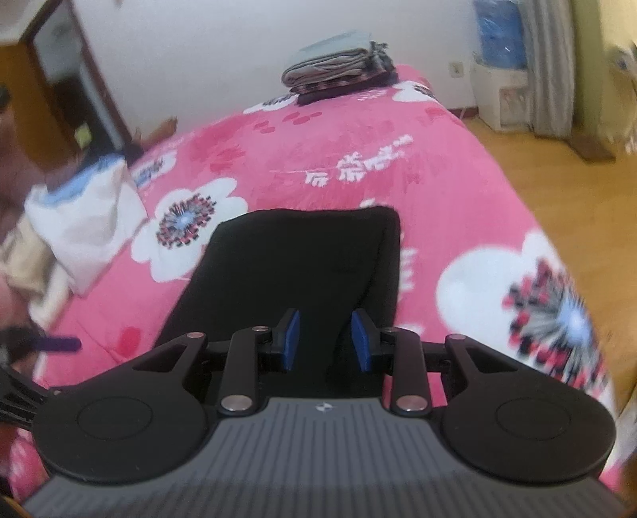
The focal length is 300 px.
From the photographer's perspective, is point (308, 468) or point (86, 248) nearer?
point (308, 468)

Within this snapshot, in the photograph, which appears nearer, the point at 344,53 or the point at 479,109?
the point at 344,53

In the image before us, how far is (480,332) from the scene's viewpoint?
0.633 feet

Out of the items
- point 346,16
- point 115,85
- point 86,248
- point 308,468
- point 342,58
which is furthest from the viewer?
point 115,85

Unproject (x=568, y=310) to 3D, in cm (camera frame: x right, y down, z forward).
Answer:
(19.8, 4.7, 17.7)

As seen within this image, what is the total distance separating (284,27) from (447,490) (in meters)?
1.74

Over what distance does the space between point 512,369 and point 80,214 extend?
2.059ft

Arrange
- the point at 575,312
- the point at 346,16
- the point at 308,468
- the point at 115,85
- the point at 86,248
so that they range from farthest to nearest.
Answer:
the point at 115,85, the point at 346,16, the point at 86,248, the point at 575,312, the point at 308,468

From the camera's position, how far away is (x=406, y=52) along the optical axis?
48.91 inches

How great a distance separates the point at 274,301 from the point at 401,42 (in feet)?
4.98

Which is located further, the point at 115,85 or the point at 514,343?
the point at 115,85

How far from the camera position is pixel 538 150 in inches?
46.87

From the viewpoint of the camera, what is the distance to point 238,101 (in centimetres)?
160.4

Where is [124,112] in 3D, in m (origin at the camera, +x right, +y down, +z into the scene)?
(-1.550, -1.093, 1.751)

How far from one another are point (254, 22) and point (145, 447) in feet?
5.86

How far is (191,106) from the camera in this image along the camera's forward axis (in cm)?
166.8

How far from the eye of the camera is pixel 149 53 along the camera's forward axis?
140.0 cm

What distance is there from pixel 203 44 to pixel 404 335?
76.01 inches

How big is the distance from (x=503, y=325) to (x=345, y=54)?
70.4 cm

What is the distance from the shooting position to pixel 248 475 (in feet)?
0.12

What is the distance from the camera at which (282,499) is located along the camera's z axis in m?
0.03

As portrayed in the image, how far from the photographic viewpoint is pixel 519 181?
1077mm

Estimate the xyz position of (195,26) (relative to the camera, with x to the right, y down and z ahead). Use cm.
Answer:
(-75.6, -133.4, 126.1)
